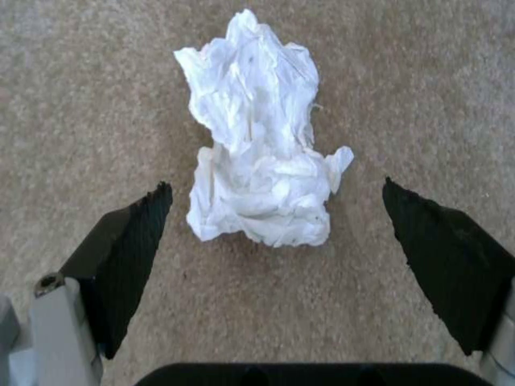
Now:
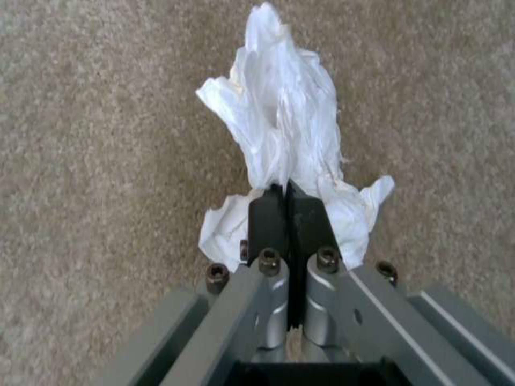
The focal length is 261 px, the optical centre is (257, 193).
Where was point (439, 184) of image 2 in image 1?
[408, 179]
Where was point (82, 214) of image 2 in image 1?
[107, 188]
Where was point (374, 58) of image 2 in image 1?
[355, 71]
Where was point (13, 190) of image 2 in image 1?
[50, 165]
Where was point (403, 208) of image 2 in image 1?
[377, 198]
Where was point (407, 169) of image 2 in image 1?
[381, 165]
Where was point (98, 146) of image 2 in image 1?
[122, 132]
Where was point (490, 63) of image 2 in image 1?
[452, 81]
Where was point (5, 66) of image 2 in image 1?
[46, 63]
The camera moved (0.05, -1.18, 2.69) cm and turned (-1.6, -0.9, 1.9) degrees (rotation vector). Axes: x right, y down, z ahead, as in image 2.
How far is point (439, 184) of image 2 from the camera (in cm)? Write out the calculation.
Same point in image 1: (408, 179)
Lens distortion: small
Without the rotation = (408, 179) rotated by (1.6, 0.9, -1.9) degrees = (413, 166)
Disparity in x = 413 - 439 = -26 px
Pixels from centre = 413 - 257 = 156 px
Depth = (focal length * move right - pixels from centre * move ahead) / disparity = (261 * 0.05 - 156 * 2.69) / (-26) = (13.05 - 419.64) / (-26) = -406.59 / (-26) = 15.6 cm
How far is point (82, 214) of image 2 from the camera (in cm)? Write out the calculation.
Same point in image 1: (107, 188)
Lens distortion: small, but non-square pixels can throw off triangulation
Depth: about 13.4 cm
